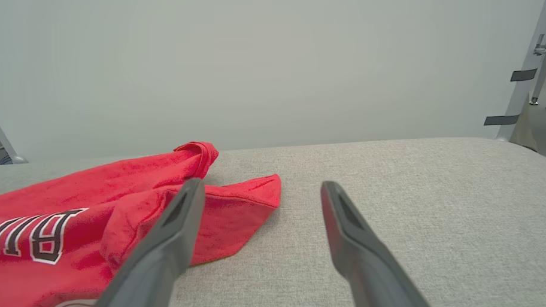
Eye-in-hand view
The spot at pixel [254, 102] sits 62.2 cm from the camera.
From the lens, the plain pale wall seen at [228, 37] is about 55.6 cm away.
From the lens, the spot at pixel [524, 161] is about 38.0 cm away.
Straight-line distance, the plain pale wall seen at [228, 37] to the spot at pixel [35, 4]: 38.6 cm.
Depth-wise, of the spot at pixel [35, 4] and the spot at pixel [49, 84], the nearer is the spot at pixel [35, 4].
The distance from the camera to the spot at pixel [408, 64] comes out to 57.5 cm.
